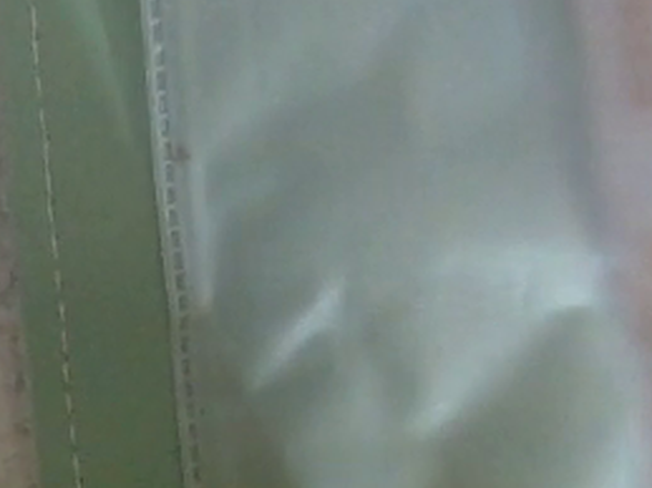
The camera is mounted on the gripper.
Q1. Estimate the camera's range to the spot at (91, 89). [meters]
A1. 0.092 m

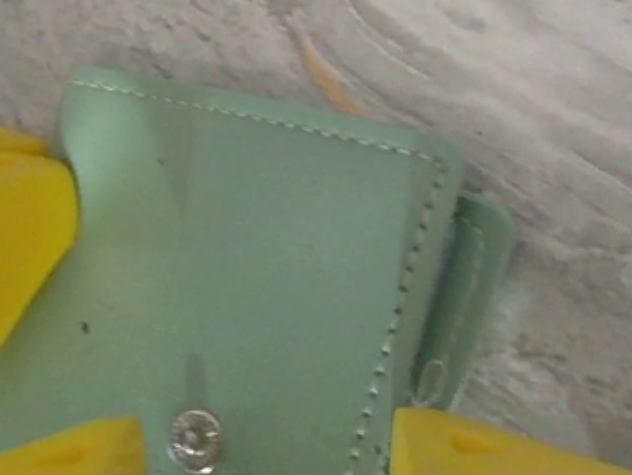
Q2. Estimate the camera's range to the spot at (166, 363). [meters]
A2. 0.112 m

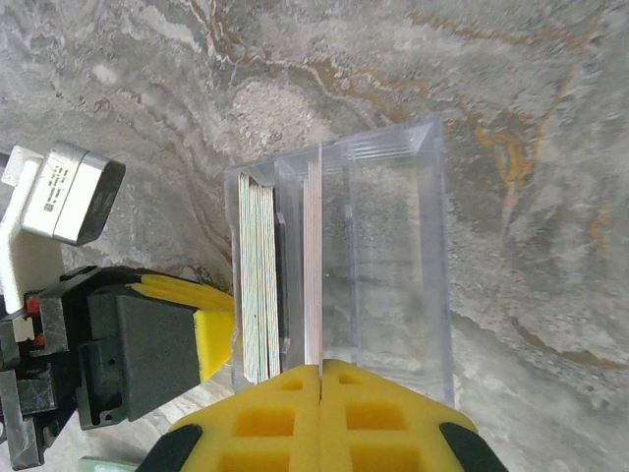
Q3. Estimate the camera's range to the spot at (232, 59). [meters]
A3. 0.232 m

